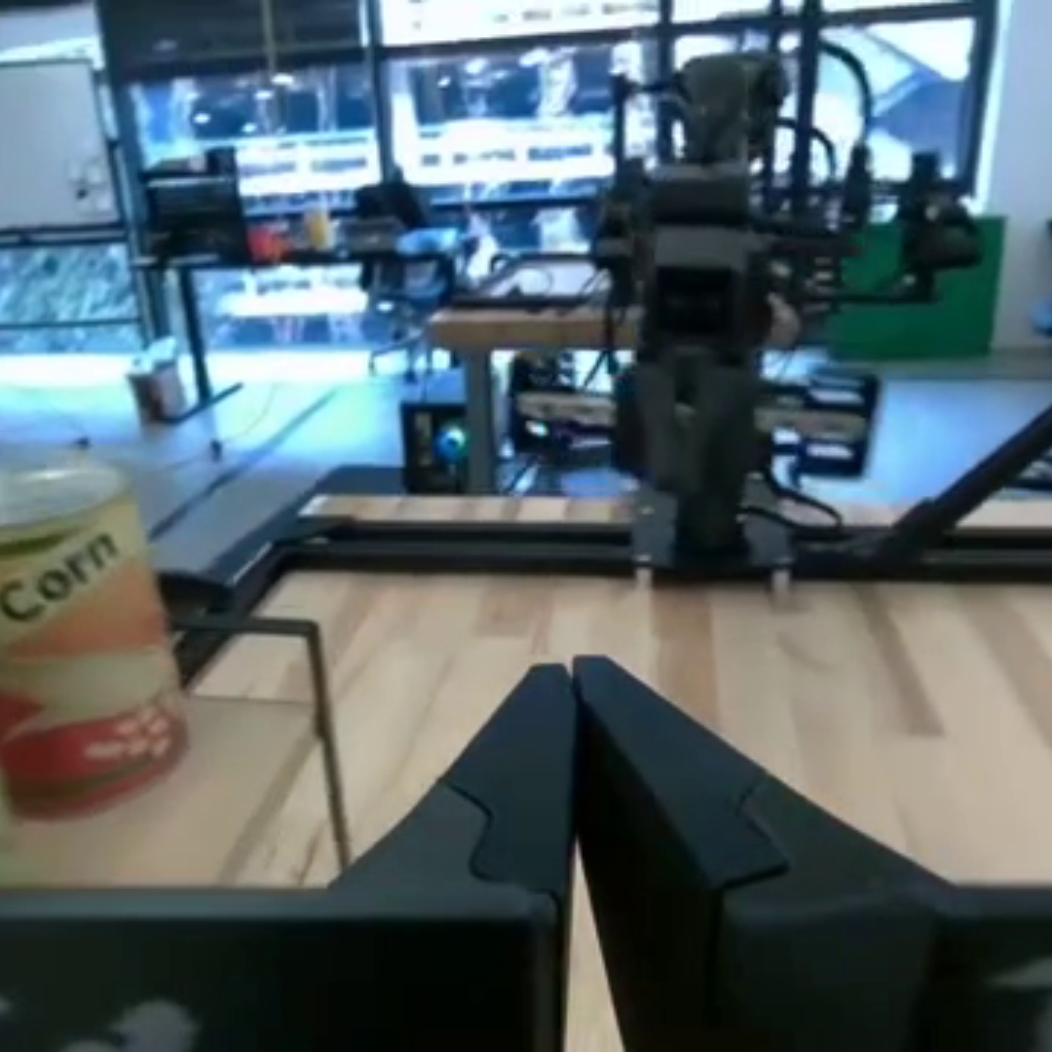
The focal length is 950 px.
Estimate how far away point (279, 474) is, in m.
3.61
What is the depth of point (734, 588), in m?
0.75
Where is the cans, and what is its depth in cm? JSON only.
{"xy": [33, 632], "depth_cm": 26.9}
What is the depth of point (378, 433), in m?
4.03
